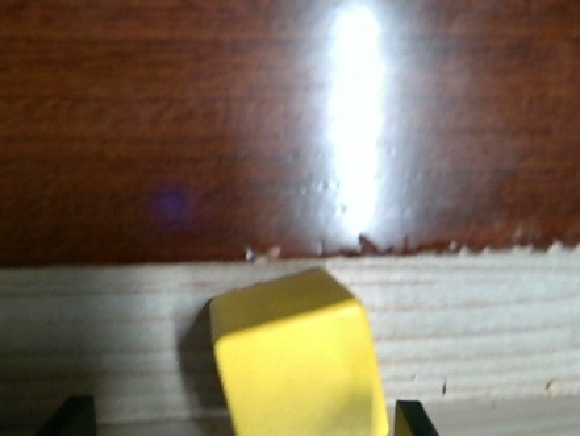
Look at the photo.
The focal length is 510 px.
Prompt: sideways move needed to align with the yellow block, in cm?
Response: Right: 1.4 cm

